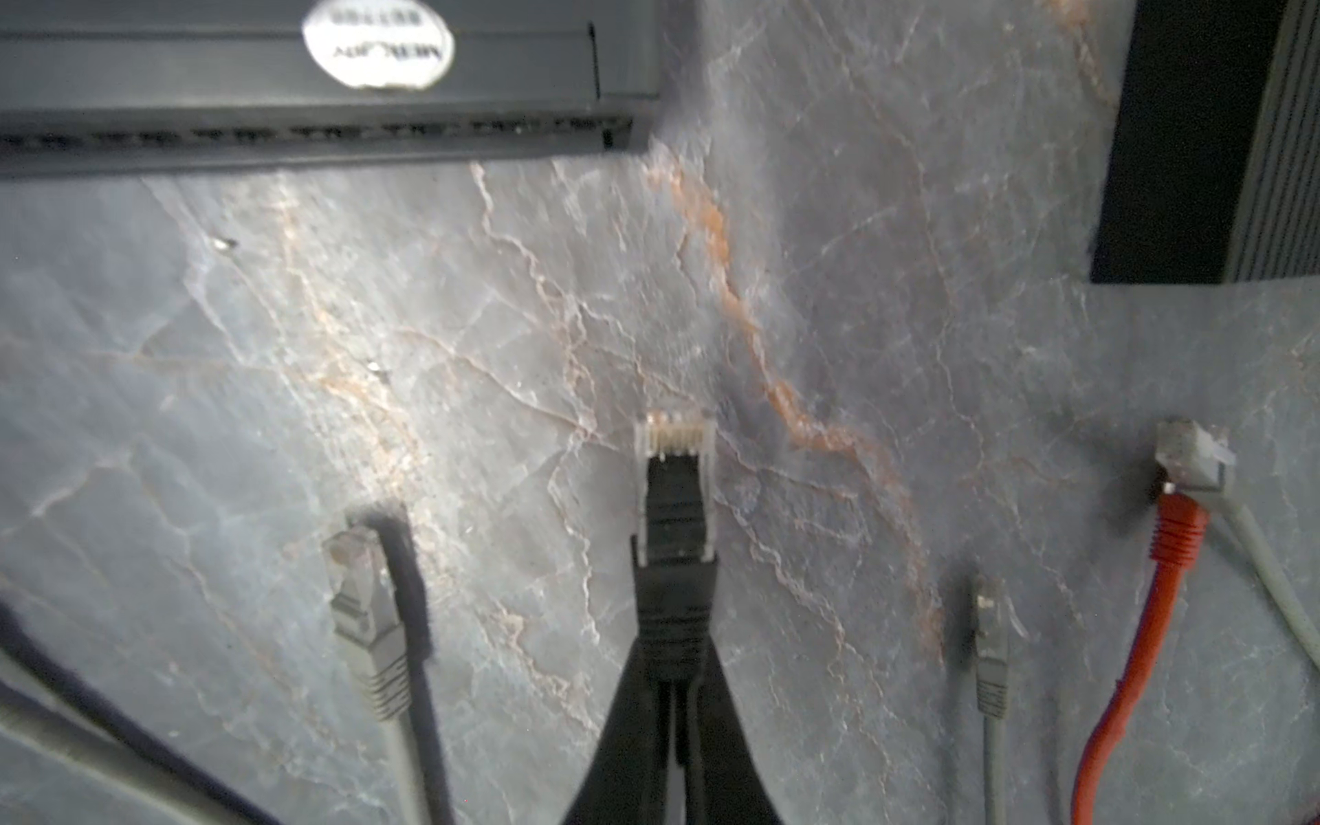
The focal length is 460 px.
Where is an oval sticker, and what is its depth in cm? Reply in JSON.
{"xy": [382, 44], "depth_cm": 6.8}
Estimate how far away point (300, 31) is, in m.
0.066
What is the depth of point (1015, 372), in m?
0.133
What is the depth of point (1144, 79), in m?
0.113
